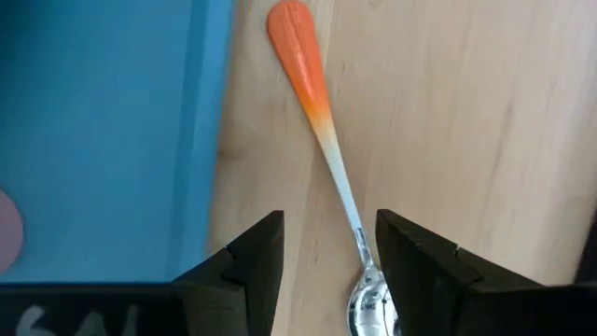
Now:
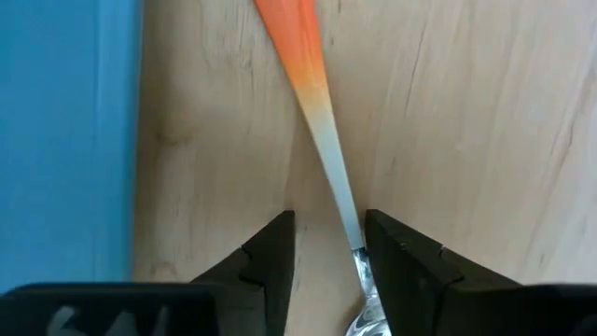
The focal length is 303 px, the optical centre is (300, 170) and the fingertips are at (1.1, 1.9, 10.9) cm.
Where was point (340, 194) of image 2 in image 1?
[346, 192]
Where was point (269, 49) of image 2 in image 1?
[294, 97]
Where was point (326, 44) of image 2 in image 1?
[335, 92]
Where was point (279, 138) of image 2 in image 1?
[304, 155]
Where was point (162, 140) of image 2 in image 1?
[223, 157]
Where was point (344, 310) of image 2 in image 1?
[349, 279]
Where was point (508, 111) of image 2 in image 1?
[459, 136]
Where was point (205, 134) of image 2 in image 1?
[253, 153]
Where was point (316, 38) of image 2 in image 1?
[324, 91]
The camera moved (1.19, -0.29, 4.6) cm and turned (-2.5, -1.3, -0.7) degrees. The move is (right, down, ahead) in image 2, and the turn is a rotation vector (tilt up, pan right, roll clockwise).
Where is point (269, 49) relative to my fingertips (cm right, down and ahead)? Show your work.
Same point in image 1: (294, 97)
Lens distortion: small
With the camera's turn undone = (294, 97) rotated by (2.5, 1.3, 0.7) degrees = (302, 83)
Disparity in y = 83 - 49 = 34 px
Pixels from centre = 83 - 170 = -87 px
Depth = (focal length × move down - pixels from centre × move ahead) / disparity = (303 × (-0.29) - (-87) × 4.6) / 34 = (-87.87 - (-400.2)) / 34 = 312.33 / 34 = 9.2 cm
Right of the camera = (x - centre x) × depth / focal length = (269 - 300) × 9.2 / 303 = -0.9 cm
Down from the camera = (y - centre y) × depth / focal length = (49 - 170) × 9.2 / 303 = -3.7 cm
Offset = (right, down, depth) - fingertips = (-0.9, -3.7, 9.2) - (1.1, 1.9, 10.9) = (-2.0, -5.6, -1.7) cm
Between the fingers? no
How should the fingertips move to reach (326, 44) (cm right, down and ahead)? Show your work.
Same point in image 1: (335, 92)
Lens distortion: small
With the camera's turn undone = (335, 92) rotated by (2.5, 1.3, 0.7) degrees = (344, 78)
Disparity in y = 78 - 44 = 34 px
Pixels from centre = 78 - 170 = -92 px
Depth = (focal length × move down - pixels from centre × move ahead) / disparity = (303 × (-0.29) - (-92) × 4.6) / 34 = (-87.87 - (-423.2)) / 34 = 335.33 / 34 = 9.9 cm
Right of the camera = (x - centre x) × depth / focal length = (326 - 300) × 9.9 / 303 = 0.8 cm
Down from the camera = (y - centre y) × depth / focal length = (44 - 170) × 9.9 / 303 = -4.1 cm
Offset = (right, down, depth) - fingertips = (0.8, -4.1, 9.9) - (1.1, 1.9, 10.9) = (-0.3, -6.0, -1.0) cm
Between the fingers? no
